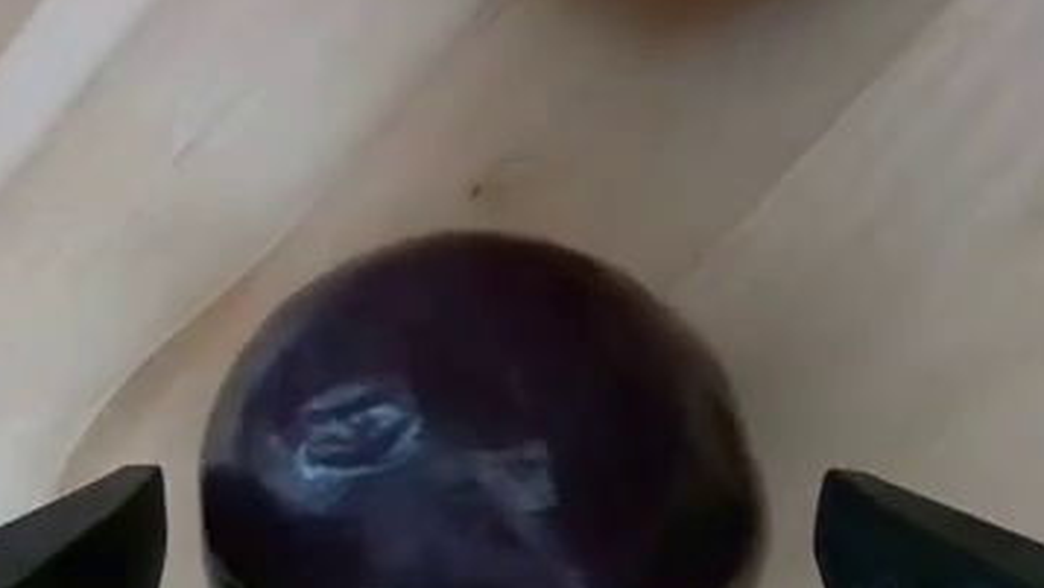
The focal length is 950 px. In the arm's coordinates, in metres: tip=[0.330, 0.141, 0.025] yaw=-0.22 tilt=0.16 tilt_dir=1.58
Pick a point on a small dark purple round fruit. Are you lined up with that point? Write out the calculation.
Small dark purple round fruit: at (481, 487)
Spot straight below the gripper: (502, 505)
Gap right in the image ≈ -0.003 m
Gap up in the image ≈ 0.010 m
Image right, in the arm's axes = (cos(yaw), sin(yaw)) = (cos(-0.22), sin(-0.22)) = (0.976, -0.218)
Image up, in the arm's axes = (-sin(yaw), cos(yaw)) = (0.218, 0.976)
Move = gap right · image right + gap up · image up = -0.003 · (0.976, -0.218) + 0.010 · (0.218, 0.976) = (-0.001, 0.010) m
New position = tip + move = (0.330, 0.141) + (-0.001, 0.010) = (0.329, 0.151) m
Distance to move = √((-0.001)² + 0.010²) = 0.010 m
Lined up (within 0.02 m)? 0.010 < 0.02, so yes
